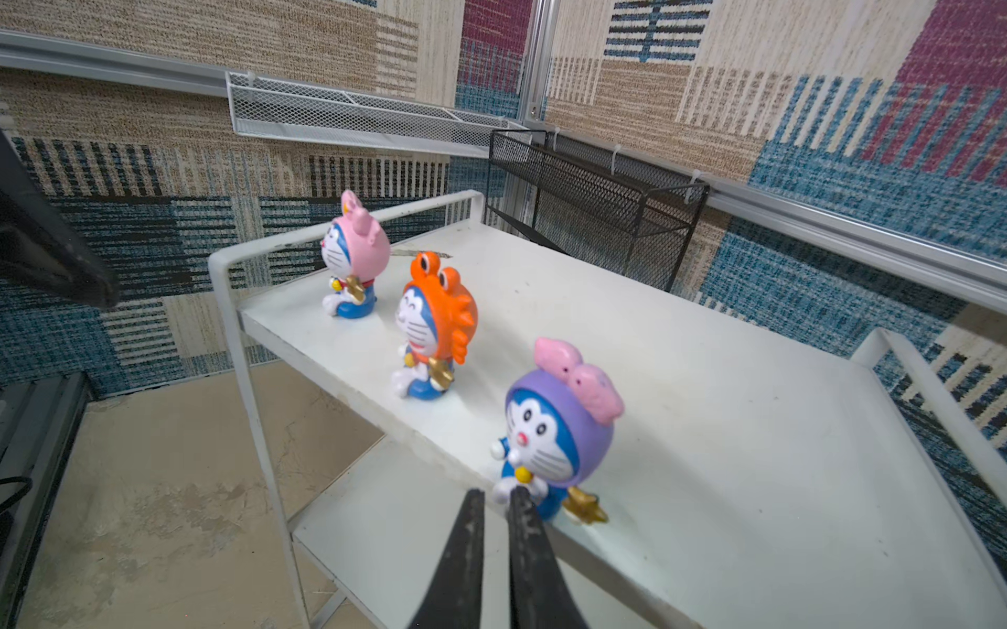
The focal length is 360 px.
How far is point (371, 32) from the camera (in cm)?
52.1
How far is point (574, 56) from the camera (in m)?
0.607
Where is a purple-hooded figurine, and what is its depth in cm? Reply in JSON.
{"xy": [564, 402], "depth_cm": 8.4}
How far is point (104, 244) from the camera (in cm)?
47.6
